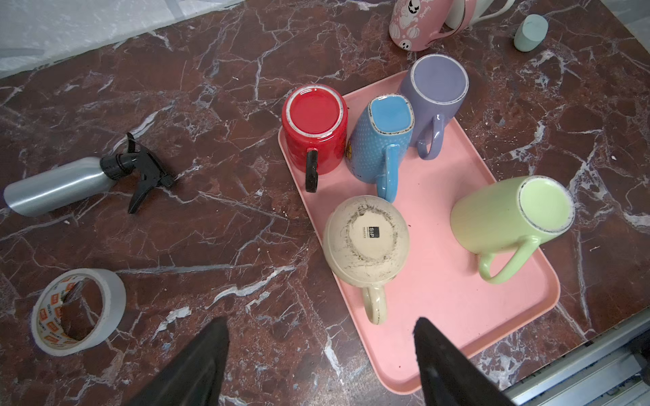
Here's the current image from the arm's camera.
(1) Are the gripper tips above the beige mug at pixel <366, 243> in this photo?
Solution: no
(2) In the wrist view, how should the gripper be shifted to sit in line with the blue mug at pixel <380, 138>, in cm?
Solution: right: 6.7 cm, up: 3.3 cm
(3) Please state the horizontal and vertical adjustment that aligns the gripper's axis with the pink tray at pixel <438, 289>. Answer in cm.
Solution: right: 15.8 cm, down: 14.8 cm
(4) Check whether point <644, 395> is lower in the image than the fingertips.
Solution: yes
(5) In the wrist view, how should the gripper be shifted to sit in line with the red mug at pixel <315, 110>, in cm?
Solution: left: 0.7 cm, up: 5.6 cm
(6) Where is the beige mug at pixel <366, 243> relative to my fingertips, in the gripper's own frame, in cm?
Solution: right: 4.7 cm, down: 5.2 cm, forward: 13.0 cm
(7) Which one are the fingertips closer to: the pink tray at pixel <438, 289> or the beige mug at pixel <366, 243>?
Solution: the beige mug
